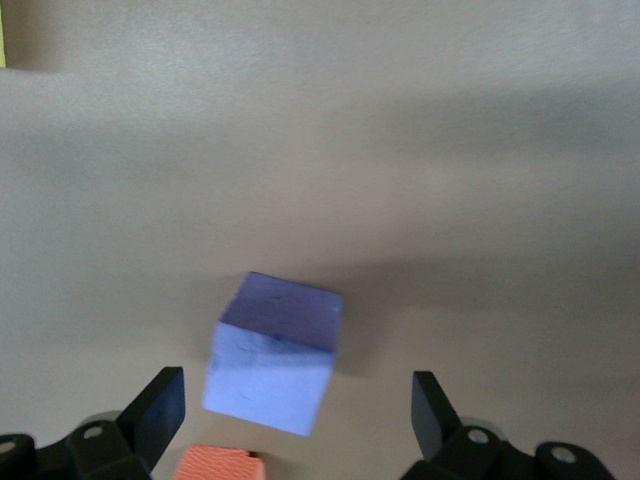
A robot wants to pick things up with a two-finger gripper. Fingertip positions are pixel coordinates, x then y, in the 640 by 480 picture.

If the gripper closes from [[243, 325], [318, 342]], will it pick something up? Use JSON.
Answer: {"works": false, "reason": "too_narrow"}

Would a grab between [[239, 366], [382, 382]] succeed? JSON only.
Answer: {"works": false, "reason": "finger_hits_object"}

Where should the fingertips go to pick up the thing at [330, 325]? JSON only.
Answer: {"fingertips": [[209, 328], [344, 364]]}

